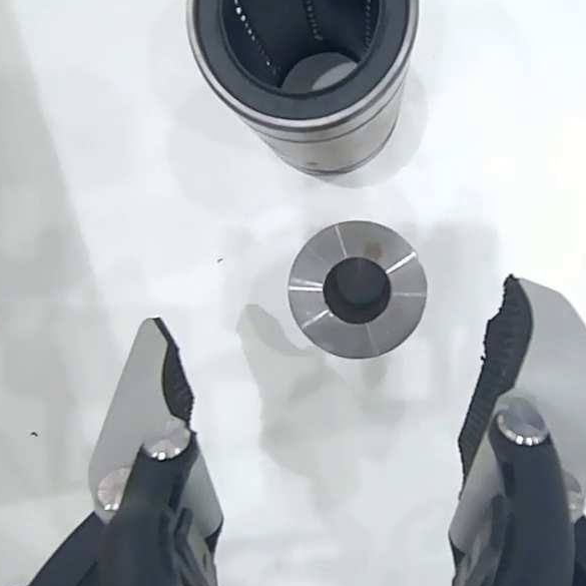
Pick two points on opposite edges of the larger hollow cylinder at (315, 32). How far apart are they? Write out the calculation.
Real span ≈ 5.1 cm
Endpoints: (186, 7), (410, 52)
Apparent span = √((410 − 186)² + (52 − 7)²) = 228 px
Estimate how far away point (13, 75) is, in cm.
17.3
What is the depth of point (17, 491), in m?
0.198
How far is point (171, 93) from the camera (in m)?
0.172
